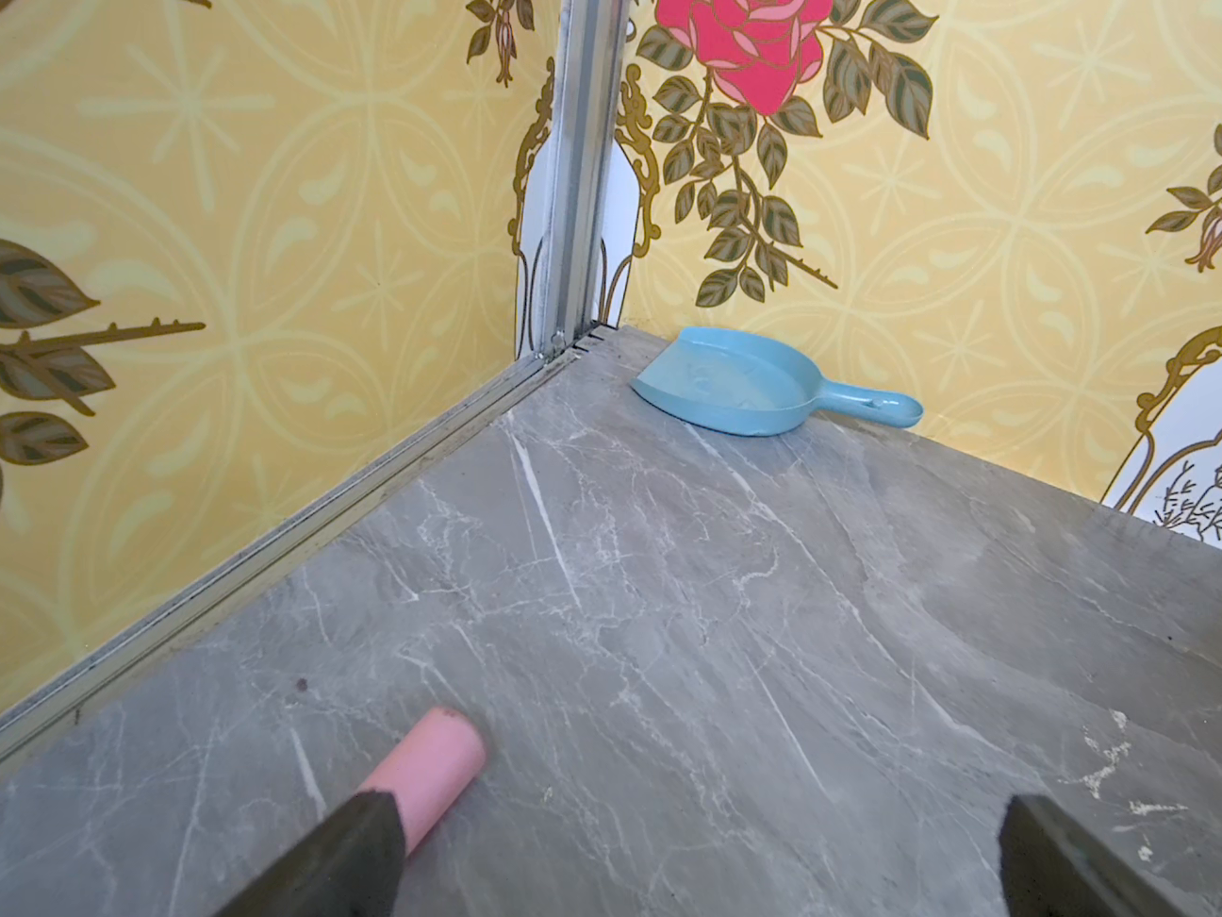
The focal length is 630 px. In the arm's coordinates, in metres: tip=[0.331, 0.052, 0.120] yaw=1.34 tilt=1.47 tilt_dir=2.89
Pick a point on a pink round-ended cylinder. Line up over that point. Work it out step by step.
Pink round-ended cylinder: pixel (435, 770)
Spot straight below the gripper: below the image
Error right in the image ≈ -0.060 m
Error up in the image ≈ 0.066 m
Image right, in the arm's axes = (cos(yaw), sin(yaw)) = (cos(1.34), sin(1.34)) = (0.229, 0.973)
Image up, in the arm's axes = (-sin(yaw), cos(yaw)) = (-0.973, 0.229)
Move = error right × image right + error up × image up = -0.060 × (0.229, 0.973) + 0.066 × (-0.973, 0.229) = (-0.078, -0.043) m
New position = tip + move = (0.331, 0.052) + (-0.078, -0.043) = (0.253, 0.009) m
Distance to move = √((-0.078)² + (-0.043)²) = 0.089 m
Lined up before moving (within 0.02 m)? 0.089 ≥ 0.02, so no
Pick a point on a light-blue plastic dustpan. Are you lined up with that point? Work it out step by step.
Light-blue plastic dustpan: pixel (729, 389)
Spot straight below the gripper: below the image
Error right in the image ≈ 0.051 m
Error up in the image ≈ 0.363 m
Image right, in the arm's axes = (cos(yaw), sin(yaw)) = (cos(1.34), sin(1.34)) = (0.229, 0.973)
Image up, in the arm's axes = (-sin(yaw), cos(yaw)) = (-0.973, 0.229)
Move = error right × image right + error up × image up = 0.051 × (0.229, 0.973) + 0.363 × (-0.973, 0.229) = (-0.342, 0.133) m
New position = tip + move = (0.331, 0.052) + (-0.342, 0.133) = (-0.011, 0.185) m
Distance to move = √((-0.342)² + 0.133²) = 0.367 m
Lined up (within 0.02 m)? 0.367 ≥ 0.02, so no
